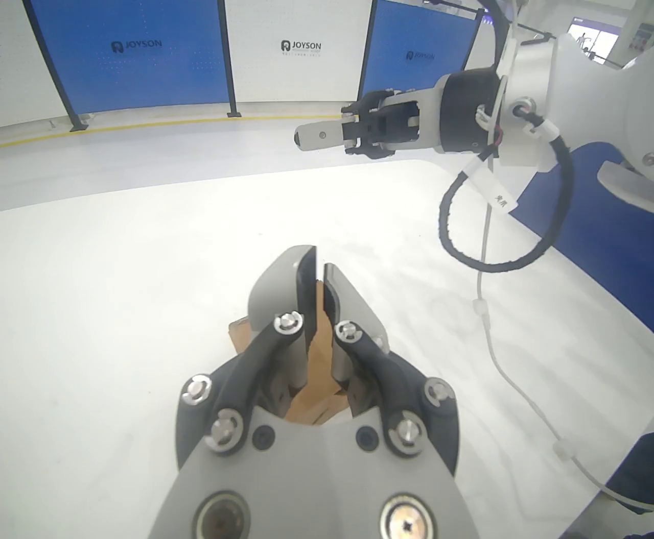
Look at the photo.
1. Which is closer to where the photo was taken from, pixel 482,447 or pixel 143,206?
pixel 482,447
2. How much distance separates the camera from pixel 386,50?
261.0 centimetres
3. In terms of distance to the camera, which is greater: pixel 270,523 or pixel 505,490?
pixel 505,490
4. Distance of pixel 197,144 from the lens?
207.9 centimetres
